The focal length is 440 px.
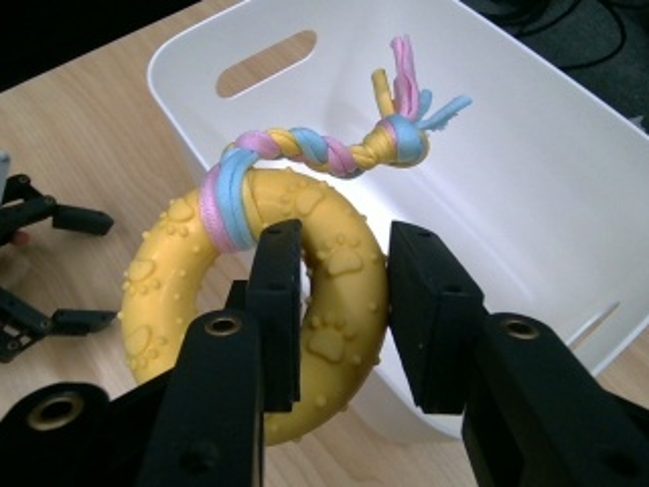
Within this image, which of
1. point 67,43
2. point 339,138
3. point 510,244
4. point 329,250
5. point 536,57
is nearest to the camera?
point 329,250

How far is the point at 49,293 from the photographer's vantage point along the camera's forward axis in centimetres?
33.0

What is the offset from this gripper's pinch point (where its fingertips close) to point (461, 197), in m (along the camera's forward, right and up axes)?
(0.238, 0.103, 0.042)

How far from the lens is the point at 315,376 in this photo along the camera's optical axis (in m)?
0.092

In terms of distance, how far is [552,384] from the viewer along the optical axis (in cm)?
5.9

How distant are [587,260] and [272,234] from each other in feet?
0.843

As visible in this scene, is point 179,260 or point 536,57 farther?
point 536,57

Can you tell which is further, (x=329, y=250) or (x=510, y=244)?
(x=510, y=244)

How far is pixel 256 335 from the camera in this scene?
6.7cm

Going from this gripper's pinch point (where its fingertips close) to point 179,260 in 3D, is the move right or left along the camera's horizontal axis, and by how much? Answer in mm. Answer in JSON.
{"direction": "left", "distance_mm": 38}

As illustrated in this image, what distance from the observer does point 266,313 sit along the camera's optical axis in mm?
73

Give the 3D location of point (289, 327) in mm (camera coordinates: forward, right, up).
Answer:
(73, -6, -14)

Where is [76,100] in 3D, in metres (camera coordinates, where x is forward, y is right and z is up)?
(0.413, -0.239, 0.137)

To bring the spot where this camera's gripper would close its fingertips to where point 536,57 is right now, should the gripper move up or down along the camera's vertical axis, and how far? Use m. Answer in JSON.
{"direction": "up", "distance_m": 0.107}

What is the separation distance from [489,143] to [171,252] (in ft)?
0.844

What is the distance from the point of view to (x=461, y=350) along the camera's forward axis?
77mm

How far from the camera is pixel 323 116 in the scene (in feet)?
1.240

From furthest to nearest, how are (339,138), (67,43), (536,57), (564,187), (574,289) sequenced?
(67,43) > (339,138) > (574,289) > (564,187) > (536,57)

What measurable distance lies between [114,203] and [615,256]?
363 millimetres

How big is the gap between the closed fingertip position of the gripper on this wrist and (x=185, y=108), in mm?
205

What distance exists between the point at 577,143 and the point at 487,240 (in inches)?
4.34

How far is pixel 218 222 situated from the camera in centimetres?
10.0

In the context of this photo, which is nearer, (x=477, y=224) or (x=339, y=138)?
(x=477, y=224)

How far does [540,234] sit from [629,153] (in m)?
0.089

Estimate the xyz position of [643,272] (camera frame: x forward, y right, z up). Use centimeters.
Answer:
(23.2, 16.5, -1.5)

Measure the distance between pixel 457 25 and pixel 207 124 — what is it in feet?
0.562

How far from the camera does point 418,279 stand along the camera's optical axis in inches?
3.24
